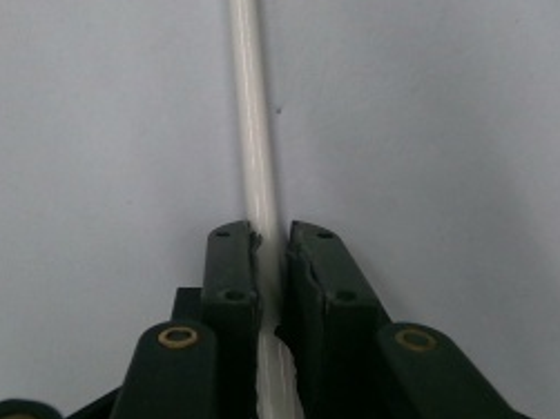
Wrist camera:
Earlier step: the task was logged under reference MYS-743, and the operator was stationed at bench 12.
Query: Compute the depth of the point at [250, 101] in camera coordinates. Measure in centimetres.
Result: ~10.7 cm
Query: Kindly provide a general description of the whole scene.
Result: Two dark gripper jaws extend from the bottom of the view, with a long, thin, whitish item lying between them. The item runs upward to the top edge of the photograph. The background is a plain, pale grey surface with a few small specks.
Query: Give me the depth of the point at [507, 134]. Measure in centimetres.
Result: ~11.4 cm
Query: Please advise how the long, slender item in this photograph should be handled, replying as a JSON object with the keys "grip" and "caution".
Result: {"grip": "Hold it between both jaws with gentle, even pressure.", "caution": "Avoid bending or twisting it, as its material and strength are not evident."}
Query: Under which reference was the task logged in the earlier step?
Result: The task was logged under reference MYS-743.
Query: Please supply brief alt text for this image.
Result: Dark gripper jaws around a slender white rod-like item
